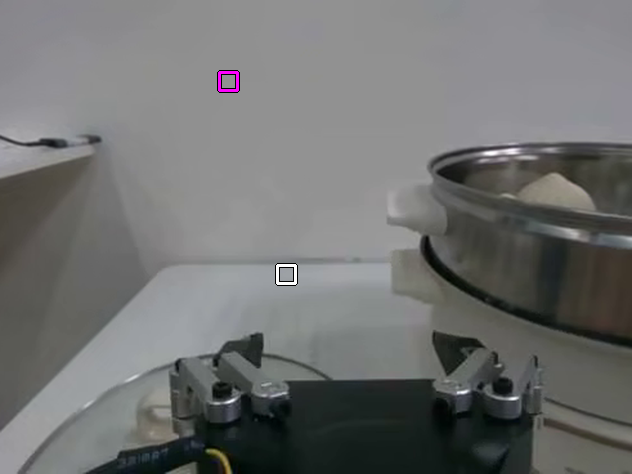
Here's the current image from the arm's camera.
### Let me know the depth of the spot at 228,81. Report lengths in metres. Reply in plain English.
I'd say 0.643 m.

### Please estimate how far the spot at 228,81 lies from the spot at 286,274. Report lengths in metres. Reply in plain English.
It's about 0.309 m.

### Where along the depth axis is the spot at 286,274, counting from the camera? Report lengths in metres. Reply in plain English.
Roughly 0.680 m.

